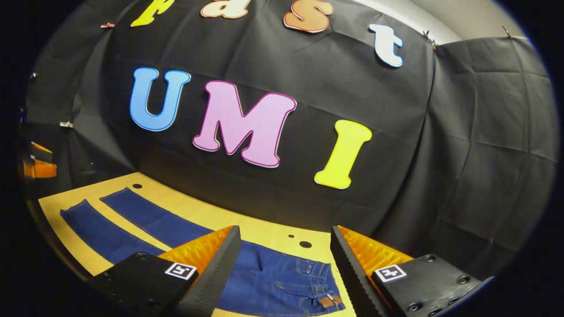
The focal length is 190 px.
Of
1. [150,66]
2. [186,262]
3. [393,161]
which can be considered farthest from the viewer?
[393,161]

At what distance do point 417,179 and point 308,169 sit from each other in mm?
496

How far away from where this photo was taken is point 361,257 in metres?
0.085

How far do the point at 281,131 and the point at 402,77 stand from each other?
0.532 m

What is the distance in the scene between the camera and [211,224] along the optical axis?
632mm

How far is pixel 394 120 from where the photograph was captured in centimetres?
59.1

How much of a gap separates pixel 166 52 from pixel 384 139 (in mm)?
916

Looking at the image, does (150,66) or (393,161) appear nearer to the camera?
(150,66)

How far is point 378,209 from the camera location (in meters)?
0.749

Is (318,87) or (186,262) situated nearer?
(186,262)

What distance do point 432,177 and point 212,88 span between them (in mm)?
943

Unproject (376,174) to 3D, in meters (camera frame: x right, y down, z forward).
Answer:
(0.385, 0.079, 0.680)

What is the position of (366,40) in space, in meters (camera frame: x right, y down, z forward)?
(0.309, -0.478, 0.480)

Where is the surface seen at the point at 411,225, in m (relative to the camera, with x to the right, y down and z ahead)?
(0.571, 0.354, 0.616)

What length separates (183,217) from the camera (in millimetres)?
602

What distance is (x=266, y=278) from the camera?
44.4 cm

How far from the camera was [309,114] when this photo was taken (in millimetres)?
586

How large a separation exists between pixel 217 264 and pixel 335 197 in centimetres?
70.3

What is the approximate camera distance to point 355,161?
2.164 ft

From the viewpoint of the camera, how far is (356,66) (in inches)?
20.41

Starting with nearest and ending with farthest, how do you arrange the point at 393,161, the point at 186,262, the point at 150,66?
the point at 186,262 → the point at 150,66 → the point at 393,161

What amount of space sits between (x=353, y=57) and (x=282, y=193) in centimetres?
63.6
